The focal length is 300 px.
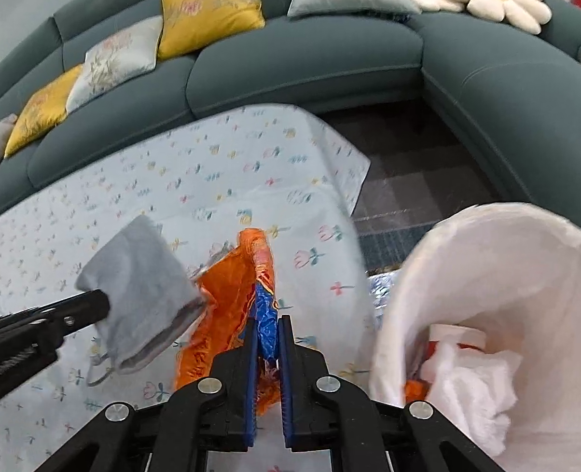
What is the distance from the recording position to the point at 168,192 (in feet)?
1.068

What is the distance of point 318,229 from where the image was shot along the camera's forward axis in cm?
24.9

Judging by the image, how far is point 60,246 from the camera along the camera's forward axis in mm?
322

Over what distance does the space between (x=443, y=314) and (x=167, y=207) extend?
0.333 metres

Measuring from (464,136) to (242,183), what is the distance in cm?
64.4

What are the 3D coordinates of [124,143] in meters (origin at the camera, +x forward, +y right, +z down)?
(0.770, -0.492, -0.288)

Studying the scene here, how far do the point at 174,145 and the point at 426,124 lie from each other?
0.961m

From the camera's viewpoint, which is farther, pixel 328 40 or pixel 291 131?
pixel 328 40

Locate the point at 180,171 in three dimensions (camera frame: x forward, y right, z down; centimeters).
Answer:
(34.7, -13.5, -8.2)

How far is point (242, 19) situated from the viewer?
31.30 inches

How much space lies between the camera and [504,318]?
0.275 meters

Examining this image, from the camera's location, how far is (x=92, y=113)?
772 mm

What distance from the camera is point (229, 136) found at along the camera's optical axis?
0.371 m

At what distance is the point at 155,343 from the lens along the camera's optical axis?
0.490 feet

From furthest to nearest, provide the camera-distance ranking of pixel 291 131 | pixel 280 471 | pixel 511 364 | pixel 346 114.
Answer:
pixel 346 114 → pixel 291 131 → pixel 511 364 → pixel 280 471

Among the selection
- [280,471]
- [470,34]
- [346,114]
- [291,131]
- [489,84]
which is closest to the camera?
[280,471]

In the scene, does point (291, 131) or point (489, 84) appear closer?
point (291, 131)

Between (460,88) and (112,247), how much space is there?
0.731 m

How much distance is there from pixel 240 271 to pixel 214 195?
174mm

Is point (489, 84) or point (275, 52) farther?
point (275, 52)

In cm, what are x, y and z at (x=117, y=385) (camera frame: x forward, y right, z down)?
(19.3, -14.0, 12.2)

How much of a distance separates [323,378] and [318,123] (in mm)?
381

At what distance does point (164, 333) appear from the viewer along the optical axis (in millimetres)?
149
